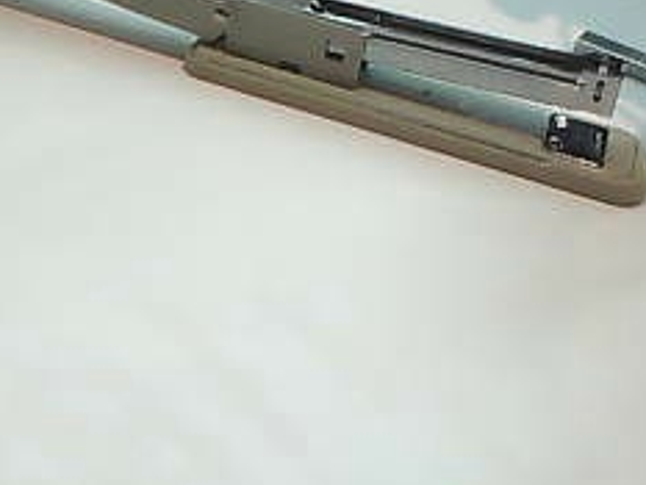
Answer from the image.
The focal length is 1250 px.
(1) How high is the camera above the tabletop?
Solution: The camera is at 22.0cm.
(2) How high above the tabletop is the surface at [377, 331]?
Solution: It's 0.0cm up.
